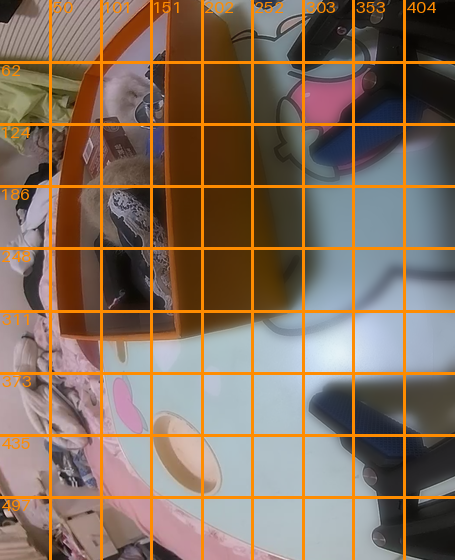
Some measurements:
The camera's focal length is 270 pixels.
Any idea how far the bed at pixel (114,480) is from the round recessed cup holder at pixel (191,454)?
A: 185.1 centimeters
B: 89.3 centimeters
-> B
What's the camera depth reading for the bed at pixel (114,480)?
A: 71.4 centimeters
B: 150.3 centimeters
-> A
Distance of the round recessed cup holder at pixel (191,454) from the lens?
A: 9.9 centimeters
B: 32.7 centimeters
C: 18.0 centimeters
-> C
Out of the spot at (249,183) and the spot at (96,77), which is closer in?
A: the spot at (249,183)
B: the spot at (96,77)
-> A
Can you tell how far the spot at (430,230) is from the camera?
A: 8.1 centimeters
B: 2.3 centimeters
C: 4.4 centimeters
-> A
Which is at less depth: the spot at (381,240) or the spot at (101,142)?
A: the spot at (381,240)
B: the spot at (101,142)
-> A
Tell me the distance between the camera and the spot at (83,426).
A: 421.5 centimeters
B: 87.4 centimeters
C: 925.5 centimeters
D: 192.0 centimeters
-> B
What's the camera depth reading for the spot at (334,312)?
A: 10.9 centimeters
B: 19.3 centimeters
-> A
